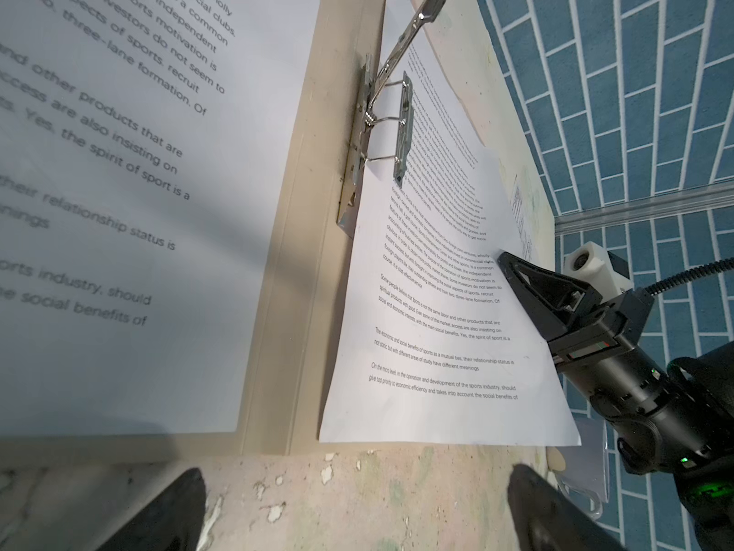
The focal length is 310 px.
the spot at x=448, y=98 depth from viewpoint: 12 in
the spot at x=512, y=173 z distance from camera: 20 in
estimated depth of the spot at x=28, y=296: 3 in
measured depth of the spot at x=404, y=515: 8 in
